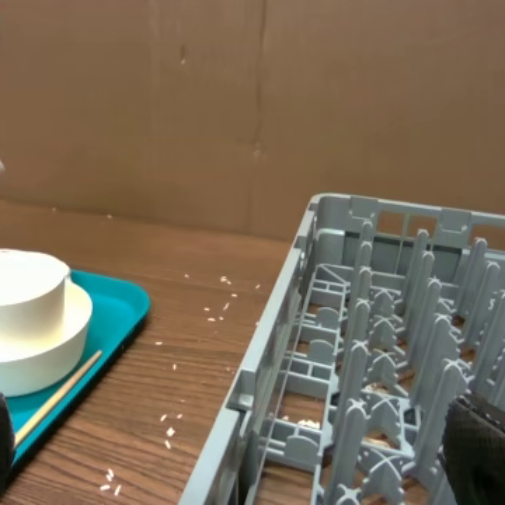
- What's the fingertip-to-target distance if the target is the teal tray at (119,296)? (in centimeters) A rough figure will do.
- Approx. 40 cm
- Horizontal alignment with the white dish at (7,364) requires moving which way, left or right?
- Left
- At what distance from the camera does the white dish at (7,364) appear? (in centimeters) A rough figure will do.
- Approx. 31 cm
